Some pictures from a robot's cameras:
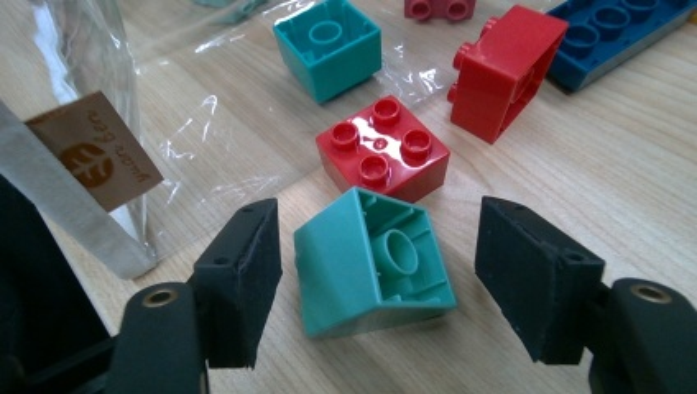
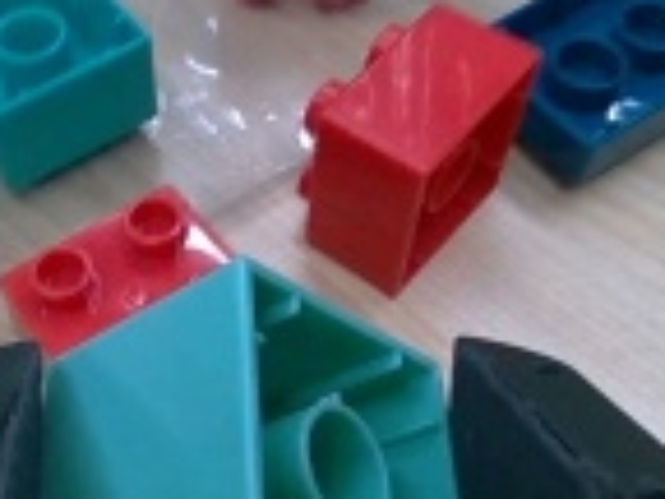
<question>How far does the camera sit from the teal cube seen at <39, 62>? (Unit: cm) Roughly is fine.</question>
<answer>17 cm</answer>
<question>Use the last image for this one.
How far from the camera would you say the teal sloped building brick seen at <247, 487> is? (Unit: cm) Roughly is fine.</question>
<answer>7 cm</answer>
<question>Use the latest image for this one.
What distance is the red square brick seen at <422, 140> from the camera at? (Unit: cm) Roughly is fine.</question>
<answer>15 cm</answer>
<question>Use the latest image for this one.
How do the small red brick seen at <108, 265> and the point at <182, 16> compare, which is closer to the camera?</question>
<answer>the small red brick seen at <108, 265></answer>
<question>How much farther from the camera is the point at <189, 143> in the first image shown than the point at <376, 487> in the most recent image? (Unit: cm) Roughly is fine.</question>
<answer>7 cm</answer>
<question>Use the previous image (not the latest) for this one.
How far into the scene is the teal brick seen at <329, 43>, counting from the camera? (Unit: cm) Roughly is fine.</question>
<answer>14 cm</answer>
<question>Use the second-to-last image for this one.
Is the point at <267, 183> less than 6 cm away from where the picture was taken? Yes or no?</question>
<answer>no</answer>
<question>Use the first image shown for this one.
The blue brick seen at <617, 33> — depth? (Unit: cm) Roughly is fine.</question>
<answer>13 cm</answer>
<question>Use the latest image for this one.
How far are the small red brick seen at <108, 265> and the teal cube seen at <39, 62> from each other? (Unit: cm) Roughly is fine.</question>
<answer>4 cm</answer>
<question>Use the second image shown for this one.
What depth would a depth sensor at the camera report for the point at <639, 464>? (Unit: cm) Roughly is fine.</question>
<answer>8 cm</answer>
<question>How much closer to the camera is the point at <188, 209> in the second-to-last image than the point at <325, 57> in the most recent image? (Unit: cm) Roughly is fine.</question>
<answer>7 cm</answer>
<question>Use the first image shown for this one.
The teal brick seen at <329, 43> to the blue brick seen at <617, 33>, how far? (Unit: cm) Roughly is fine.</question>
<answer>11 cm</answer>
